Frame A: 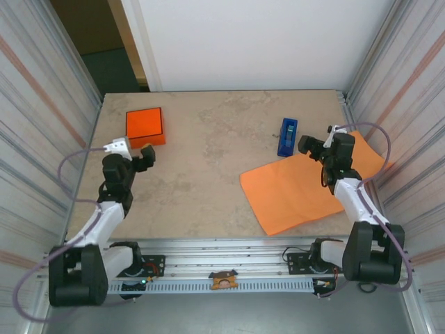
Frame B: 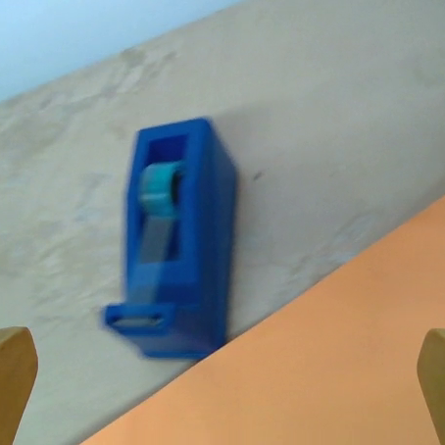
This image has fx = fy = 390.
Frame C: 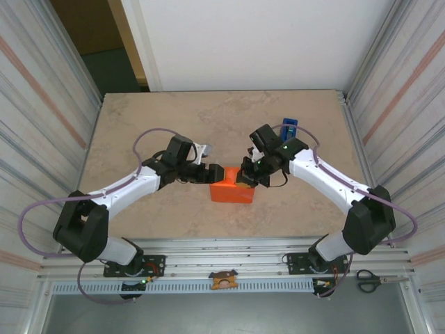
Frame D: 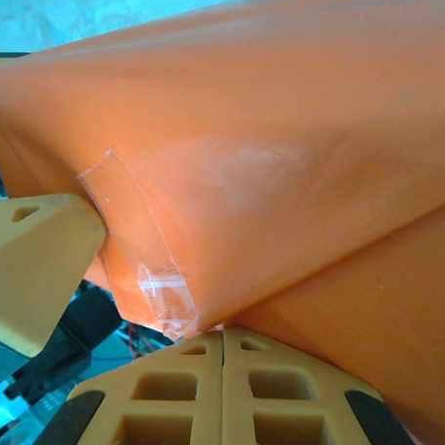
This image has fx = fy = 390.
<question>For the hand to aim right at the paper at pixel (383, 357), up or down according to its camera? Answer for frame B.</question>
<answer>down</answer>
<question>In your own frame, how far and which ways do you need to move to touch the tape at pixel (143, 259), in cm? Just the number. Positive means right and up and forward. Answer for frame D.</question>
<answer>(-2.0, 1.9, 0.9)</answer>
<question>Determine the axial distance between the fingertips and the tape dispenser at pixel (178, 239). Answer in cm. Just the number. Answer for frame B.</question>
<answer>13.5</answer>
